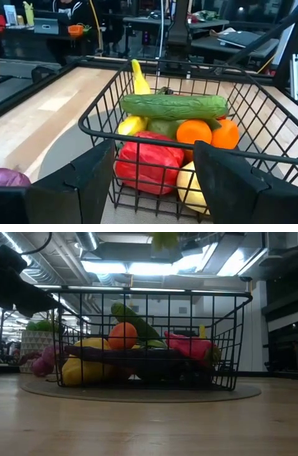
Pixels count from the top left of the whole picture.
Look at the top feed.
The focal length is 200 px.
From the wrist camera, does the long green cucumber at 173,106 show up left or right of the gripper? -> right
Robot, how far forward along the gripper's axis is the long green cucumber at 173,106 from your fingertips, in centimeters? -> 15.7 cm
